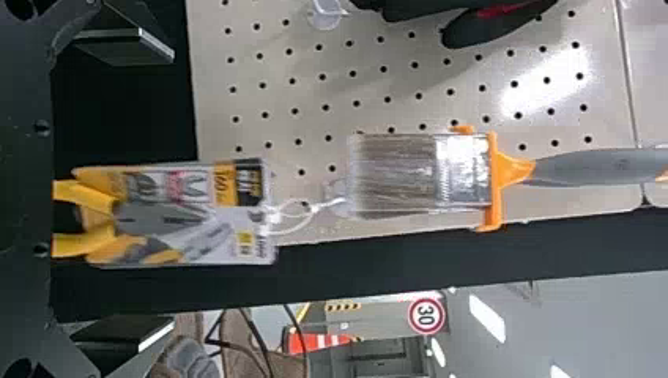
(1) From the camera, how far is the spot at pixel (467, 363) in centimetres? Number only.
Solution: 348.6
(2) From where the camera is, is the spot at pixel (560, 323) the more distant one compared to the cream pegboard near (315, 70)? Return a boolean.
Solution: True
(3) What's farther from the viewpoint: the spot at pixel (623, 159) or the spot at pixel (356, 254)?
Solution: spot at pixel (356, 254)
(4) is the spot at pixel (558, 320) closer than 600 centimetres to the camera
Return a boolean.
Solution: True
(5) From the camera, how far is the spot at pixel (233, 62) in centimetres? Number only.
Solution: 33.2
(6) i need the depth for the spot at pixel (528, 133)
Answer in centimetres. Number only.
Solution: 30.9
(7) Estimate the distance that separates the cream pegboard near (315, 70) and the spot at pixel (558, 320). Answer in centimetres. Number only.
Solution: 327.1
